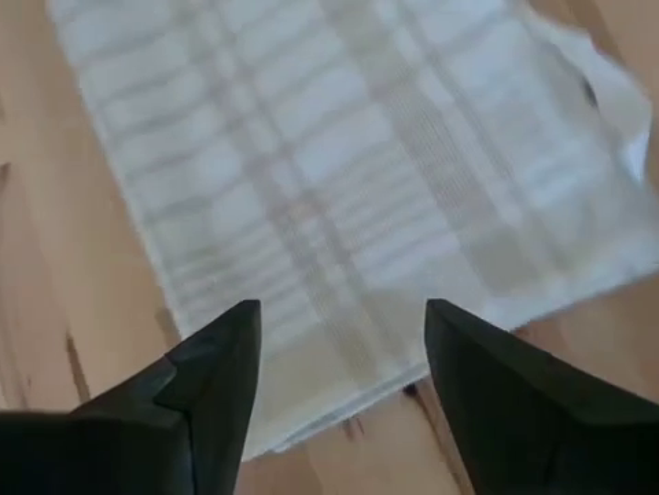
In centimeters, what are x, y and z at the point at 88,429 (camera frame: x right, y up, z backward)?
(-1.9, -1.4, -3.4)

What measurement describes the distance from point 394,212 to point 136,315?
12.7 centimetres

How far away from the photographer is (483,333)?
8.6 centimetres

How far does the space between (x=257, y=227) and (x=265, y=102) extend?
0.057 metres

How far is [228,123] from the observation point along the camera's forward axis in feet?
0.666

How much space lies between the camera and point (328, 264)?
190 mm

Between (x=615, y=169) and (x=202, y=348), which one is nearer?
(x=202, y=348)

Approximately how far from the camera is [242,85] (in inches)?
7.97

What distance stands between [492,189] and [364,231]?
0.179 ft

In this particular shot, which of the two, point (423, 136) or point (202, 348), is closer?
point (202, 348)

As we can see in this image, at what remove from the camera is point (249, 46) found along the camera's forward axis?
203mm

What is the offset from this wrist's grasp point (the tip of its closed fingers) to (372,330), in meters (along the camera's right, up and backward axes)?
(0.012, -0.015, -0.074)

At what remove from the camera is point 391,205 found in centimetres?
18.9

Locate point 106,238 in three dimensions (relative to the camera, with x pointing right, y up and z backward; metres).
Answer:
(-0.107, 0.004, -0.210)

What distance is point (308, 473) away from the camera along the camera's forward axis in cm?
18.8

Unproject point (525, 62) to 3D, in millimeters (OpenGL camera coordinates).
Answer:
(79, 75, -184)

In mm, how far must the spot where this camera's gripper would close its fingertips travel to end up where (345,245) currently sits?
82

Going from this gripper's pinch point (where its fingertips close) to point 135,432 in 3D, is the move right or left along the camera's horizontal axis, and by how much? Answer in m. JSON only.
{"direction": "left", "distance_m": 0.024}

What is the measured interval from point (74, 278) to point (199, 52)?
0.405 ft

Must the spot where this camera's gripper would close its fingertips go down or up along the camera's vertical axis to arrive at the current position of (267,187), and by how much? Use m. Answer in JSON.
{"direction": "up", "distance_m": 0.045}

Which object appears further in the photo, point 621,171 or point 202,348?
point 621,171

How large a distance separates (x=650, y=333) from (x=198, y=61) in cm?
22.4

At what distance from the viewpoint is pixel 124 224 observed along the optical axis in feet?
0.686

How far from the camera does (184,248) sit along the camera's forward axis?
20.4 cm

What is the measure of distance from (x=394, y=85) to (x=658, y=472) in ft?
0.574
